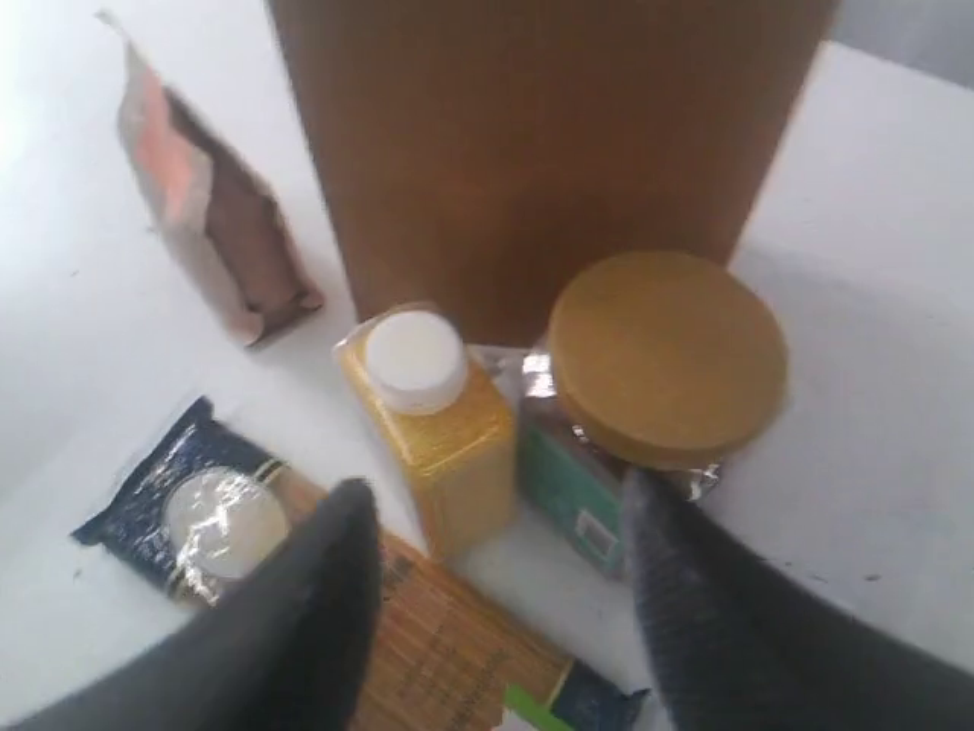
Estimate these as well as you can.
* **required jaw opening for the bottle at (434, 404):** 5.2 centimetres
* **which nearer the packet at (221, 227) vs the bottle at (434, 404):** The bottle
